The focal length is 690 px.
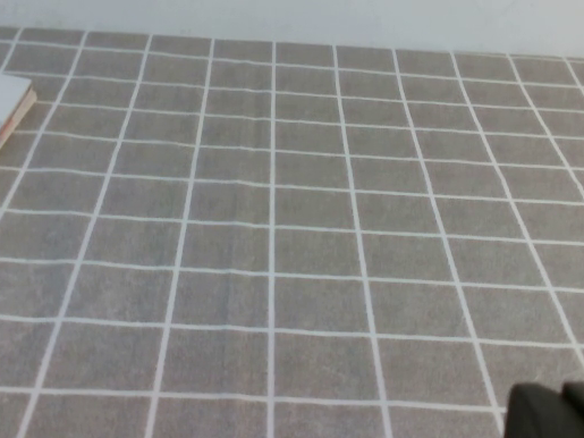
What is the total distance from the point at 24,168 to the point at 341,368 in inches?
8.60

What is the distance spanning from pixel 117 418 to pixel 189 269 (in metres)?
0.092

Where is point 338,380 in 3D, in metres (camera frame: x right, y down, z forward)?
(0.020, 0.071, 0.300)

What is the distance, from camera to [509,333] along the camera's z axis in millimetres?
334

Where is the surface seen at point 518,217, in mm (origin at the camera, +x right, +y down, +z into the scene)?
(133, -1, 409)

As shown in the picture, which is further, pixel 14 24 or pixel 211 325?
pixel 14 24

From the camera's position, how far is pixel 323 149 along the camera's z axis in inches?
17.50

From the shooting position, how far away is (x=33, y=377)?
284 millimetres

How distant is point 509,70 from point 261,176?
0.258 m

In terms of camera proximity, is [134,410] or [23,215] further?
[23,215]

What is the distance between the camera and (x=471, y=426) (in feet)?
0.946

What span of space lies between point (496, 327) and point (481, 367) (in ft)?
0.095

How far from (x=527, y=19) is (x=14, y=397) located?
47.5 cm

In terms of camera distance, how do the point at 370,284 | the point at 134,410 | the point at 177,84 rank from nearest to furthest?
the point at 134,410
the point at 370,284
the point at 177,84

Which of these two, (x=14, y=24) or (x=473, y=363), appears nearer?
(x=473, y=363)

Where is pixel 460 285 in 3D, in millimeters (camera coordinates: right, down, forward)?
(87, 34, 357)

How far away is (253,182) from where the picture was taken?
1.339ft

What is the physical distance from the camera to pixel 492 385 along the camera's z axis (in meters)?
0.307

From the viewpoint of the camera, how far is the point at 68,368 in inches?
11.38

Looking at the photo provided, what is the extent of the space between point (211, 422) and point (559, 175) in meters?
0.289

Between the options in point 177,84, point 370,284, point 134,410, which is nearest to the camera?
point 134,410

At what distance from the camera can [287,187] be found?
408mm

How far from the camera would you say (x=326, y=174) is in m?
0.422
